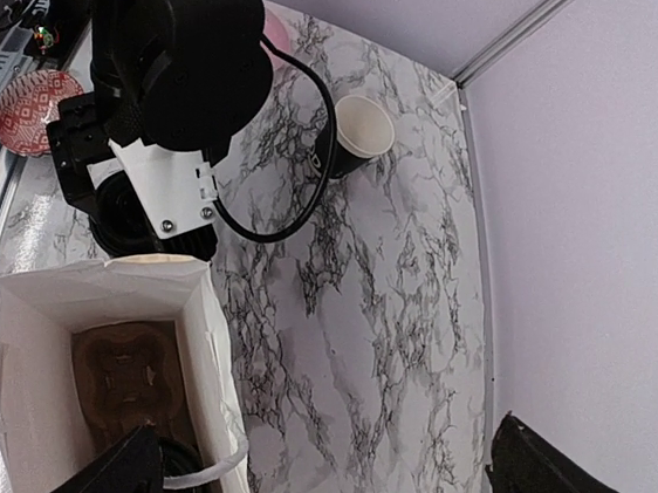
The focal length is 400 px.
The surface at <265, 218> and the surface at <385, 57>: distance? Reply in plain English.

44.5 centimetres

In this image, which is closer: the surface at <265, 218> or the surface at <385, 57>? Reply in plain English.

The surface at <265, 218>.

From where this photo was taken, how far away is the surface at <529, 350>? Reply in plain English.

57.8 centimetres or so.

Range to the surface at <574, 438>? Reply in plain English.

The surface at <574, 438> sits about 46.1 centimetres away.

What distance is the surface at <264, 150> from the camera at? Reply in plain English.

It's about 54.1 centimetres away.

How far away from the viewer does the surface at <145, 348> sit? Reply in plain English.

Estimated at 38.0 centimetres.

